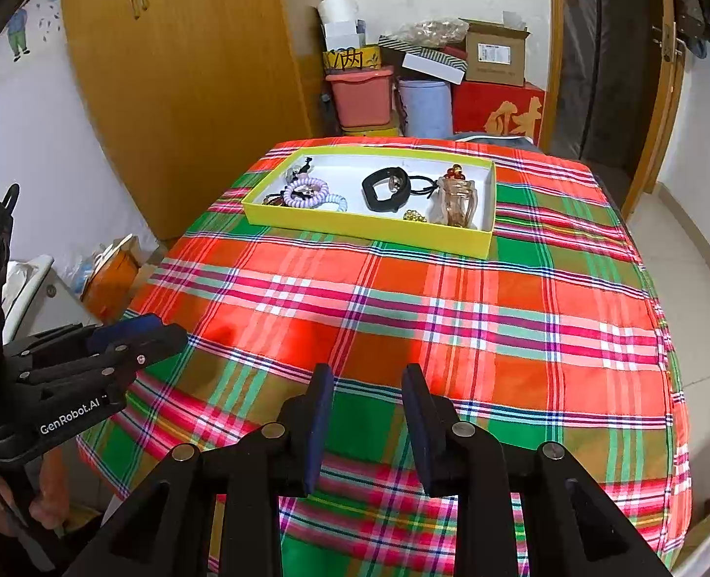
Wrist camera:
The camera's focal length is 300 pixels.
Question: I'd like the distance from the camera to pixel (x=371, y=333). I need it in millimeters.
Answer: ~233 mm.

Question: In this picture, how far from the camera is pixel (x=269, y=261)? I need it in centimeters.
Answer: ~30.3 cm.

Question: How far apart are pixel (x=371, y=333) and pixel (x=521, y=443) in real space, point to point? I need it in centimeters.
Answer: ~13.9 cm.

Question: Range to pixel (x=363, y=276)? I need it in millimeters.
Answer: ~271 mm.

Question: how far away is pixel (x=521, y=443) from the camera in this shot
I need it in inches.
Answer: ~6.2 in.

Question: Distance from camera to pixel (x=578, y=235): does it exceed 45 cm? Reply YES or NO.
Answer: NO.

